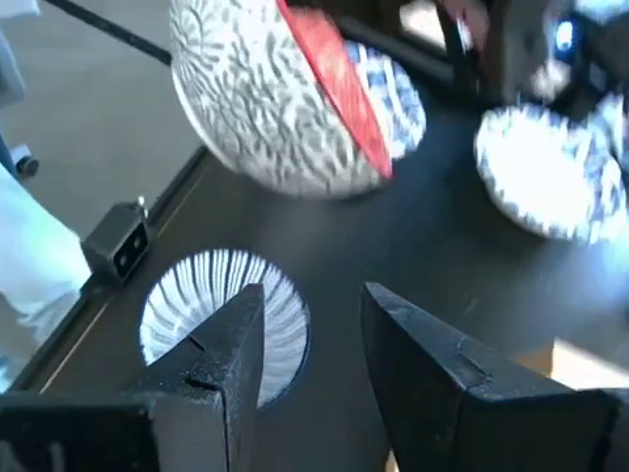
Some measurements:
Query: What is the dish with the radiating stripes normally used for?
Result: Holding or serving food
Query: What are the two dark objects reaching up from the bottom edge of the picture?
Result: Gripper fingers
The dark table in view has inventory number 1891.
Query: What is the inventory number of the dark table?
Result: 1891
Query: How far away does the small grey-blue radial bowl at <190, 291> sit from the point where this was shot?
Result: About 306 millimetres
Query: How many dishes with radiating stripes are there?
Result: There is one dish with radiating stripes.
